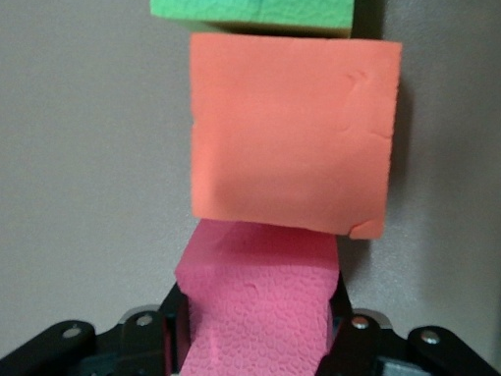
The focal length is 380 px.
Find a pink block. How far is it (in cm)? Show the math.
Pixel: (257, 282)
Opposite edges: (190, 303), (327, 303)
Apparent size = 327 - 190 = 137 px
Actual size ~ 4.8 cm
Depth = focal length * actual size / apparent size = 380 * 4.8 / 137 = 13.3 cm
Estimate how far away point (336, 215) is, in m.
0.117
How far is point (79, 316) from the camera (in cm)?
20.6
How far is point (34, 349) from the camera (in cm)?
9.9
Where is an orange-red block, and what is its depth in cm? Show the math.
Pixel: (295, 112)
Opposite edges: (193, 132), (391, 140)
Apparent size = sqrt((391 - 193)**2 + (140 - 132)**2) = 198 px
Actual size ~ 6.0 cm
Depth = focal length * actual size / apparent size = 380 * 6.0 / 198 = 11.5 cm
